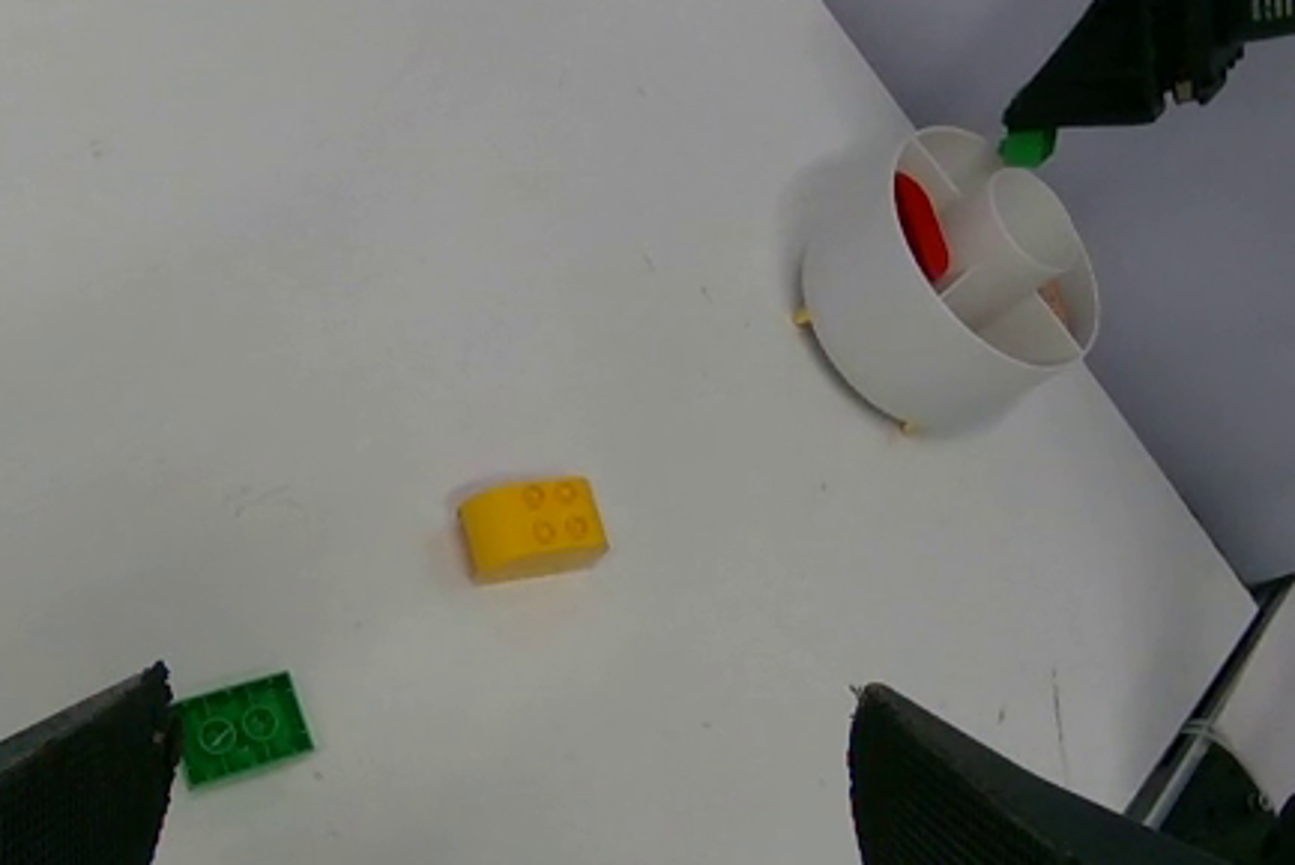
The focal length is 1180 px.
Judging from the image, the yellow brick is about 57 millimeters long.
In reality, the yellow brick is 40 millimeters wide.
